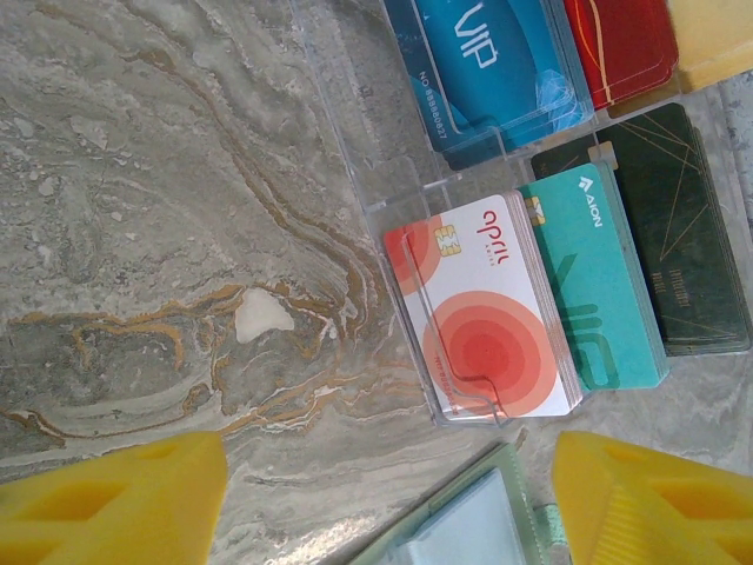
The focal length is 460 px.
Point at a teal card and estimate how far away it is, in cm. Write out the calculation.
Pixel: (577, 212)
Edges: (563, 172), (631, 387)
Size in pixels = √((631 − 563)² + (387 − 172)²) = 225 px
Actual size ≈ 8.1 cm
Distance from the camera = focal length × actual size ÷ size in pixels = 460 × 8.1 ÷ 225 = 16.6 cm
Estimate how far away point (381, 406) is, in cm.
18.6
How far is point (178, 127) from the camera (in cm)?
15.1
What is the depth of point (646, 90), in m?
0.153
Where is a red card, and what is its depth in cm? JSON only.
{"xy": [626, 44], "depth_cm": 15.2}
